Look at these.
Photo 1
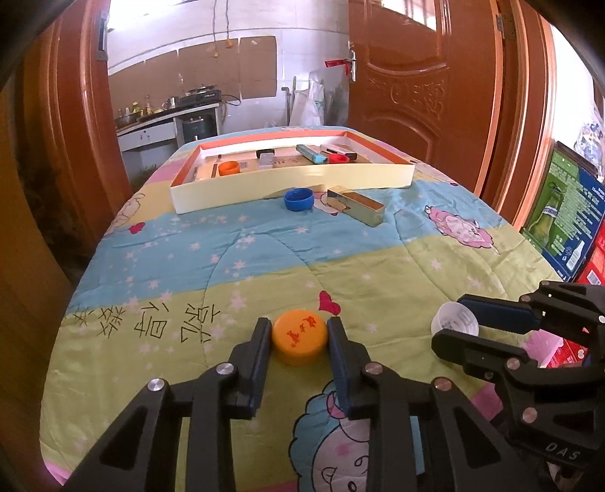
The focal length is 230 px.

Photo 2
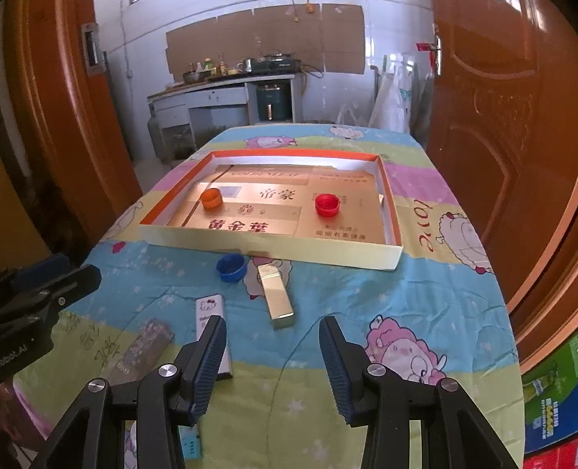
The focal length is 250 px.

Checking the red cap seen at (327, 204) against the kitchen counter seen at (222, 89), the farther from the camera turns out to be the kitchen counter.
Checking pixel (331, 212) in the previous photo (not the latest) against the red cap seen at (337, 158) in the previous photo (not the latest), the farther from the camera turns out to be the red cap seen at (337, 158) in the previous photo (not the latest).
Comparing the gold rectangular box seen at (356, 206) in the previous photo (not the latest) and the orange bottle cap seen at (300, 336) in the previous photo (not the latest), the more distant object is the gold rectangular box.
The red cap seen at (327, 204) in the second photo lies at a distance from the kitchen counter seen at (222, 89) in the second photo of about 66.0 inches.
